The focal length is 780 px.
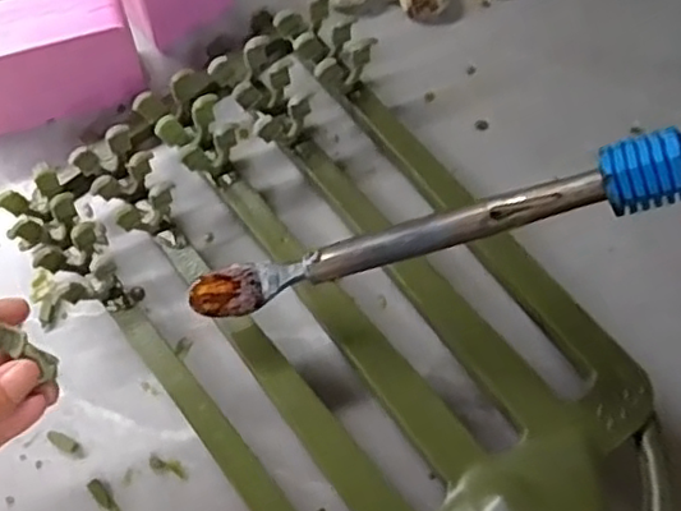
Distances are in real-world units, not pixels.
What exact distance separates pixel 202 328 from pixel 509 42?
236 millimetres

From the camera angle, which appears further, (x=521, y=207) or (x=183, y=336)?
(x=183, y=336)

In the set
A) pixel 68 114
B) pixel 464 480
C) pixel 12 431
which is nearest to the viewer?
pixel 12 431

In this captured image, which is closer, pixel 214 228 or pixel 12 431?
pixel 12 431

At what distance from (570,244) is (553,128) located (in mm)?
67

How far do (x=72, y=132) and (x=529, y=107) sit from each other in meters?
0.253

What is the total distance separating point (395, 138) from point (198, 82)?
106 mm

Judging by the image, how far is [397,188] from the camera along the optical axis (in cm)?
42.5

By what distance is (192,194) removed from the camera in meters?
0.421

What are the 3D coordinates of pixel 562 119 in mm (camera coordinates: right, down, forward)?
(119, -73, 452)

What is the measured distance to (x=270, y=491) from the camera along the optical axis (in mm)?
347

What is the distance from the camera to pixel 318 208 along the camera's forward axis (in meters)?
0.420

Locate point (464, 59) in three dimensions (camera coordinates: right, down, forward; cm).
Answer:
(6.8, -10.9, 45.9)

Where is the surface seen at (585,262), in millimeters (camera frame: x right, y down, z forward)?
(126, 5, 428)

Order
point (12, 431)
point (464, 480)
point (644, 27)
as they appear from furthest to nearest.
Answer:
point (644, 27)
point (464, 480)
point (12, 431)

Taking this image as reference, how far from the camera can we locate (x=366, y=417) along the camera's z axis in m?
0.391

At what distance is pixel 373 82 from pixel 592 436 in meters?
0.220

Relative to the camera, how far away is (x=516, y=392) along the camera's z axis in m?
0.363

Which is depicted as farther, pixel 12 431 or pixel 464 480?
pixel 464 480

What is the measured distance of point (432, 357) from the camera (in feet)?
1.314

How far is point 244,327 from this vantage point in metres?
0.373

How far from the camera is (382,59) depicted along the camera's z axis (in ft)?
1.493
